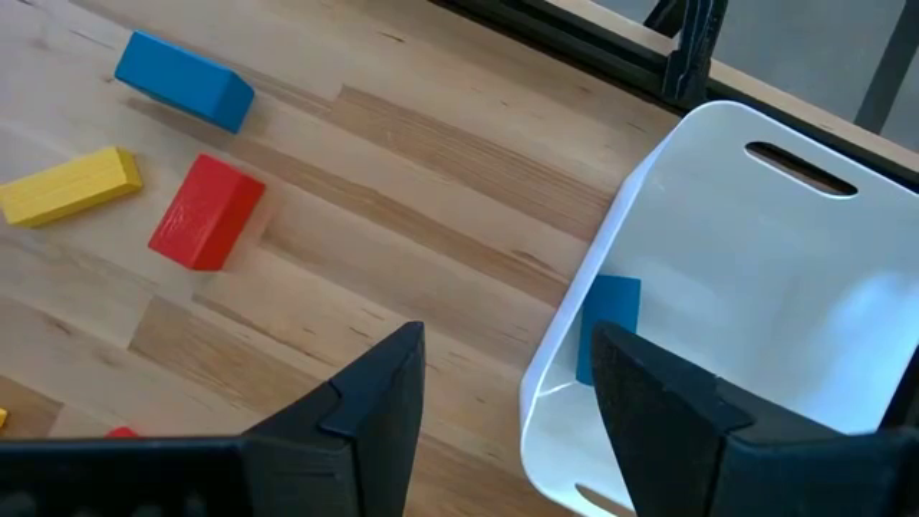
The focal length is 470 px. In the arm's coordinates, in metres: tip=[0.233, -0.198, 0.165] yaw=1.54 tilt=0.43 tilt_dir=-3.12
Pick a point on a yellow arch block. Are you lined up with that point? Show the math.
Yellow arch block: pixel (81, 184)
Spot straight below the gripper: (493, 310)
Gap right in the image ≈ -0.243 m
Gap up in the image ≈ 0.073 m
Image right, in the arm's axes = (cos(yaw), sin(yaw)) = (cos(1.54), sin(1.54)) = (0.031, 1.000)
Image up, in the arm's axes = (-sin(yaw), cos(yaw)) = (-1.000, 0.031)
Move = gap right × image right + gap up × image up = -0.243 × (0.031, 1.000) + 0.073 × (-1.000, 0.031) = (-0.081, -0.241) m
Goal = tip + move = (0.233, -0.198) + (-0.081, -0.241) = (0.152, -0.439) m
Length of the move = √((-0.081)² + (-0.241)²) = 0.254 m
Lined up (within 0.02 m)? 0.254 ≥ 0.02, so no
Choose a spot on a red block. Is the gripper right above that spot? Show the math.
Red block: pixel (203, 223)
Spot straight below the gripper: (493, 310)
Gap right in the image ≈ -0.162 m
Gap up in the image ≈ 0.048 m
Image right, in the arm's axes = (cos(yaw), sin(yaw)) = (cos(1.54), sin(1.54)) = (0.031, 1.000)
Image up, in the arm's axes = (-sin(yaw), cos(yaw)) = (-1.000, 0.031)
Move = gap right × image right + gap up × image up = -0.162 × (0.031, 1.000) + 0.048 × (-1.000, 0.031) = (-0.053, -0.161) m
Goal = tip + move = (0.233, -0.198) + (-0.053, -0.161) = (0.180, -0.359) m
Length of the move = √((-0.053)² + (-0.161)²) = 0.169 m
Lined up (within 0.02 m)? 0.169 ≥ 0.02, so no
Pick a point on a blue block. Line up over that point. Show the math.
Blue block: pixel (180, 78)
Spot straight below the gripper: (493, 310)
Gap right in the image ≈ -0.176 m
Gap up in the image ≈ 0.130 m
Image right, in the arm's axes = (cos(yaw), sin(yaw)) = (cos(1.54), sin(1.54)) = (0.031, 1.000)
Image up, in the arm's axes = (-sin(yaw), cos(yaw)) = (-1.000, 0.031)
Move = gap right × image right + gap up × image up = -0.176 × (0.031, 1.000) + 0.130 × (-1.000, 0.031) = (-0.135, -0.172) m
Goal = tip + move = (0.233, -0.198) + (-0.135, -0.172) = (0.098, -0.370) m
Length of the move = √((-0.135)² + (-0.172)²) = 0.219 m
Already lined up (within 0.02 m)? 0.219 ≥ 0.02, so no
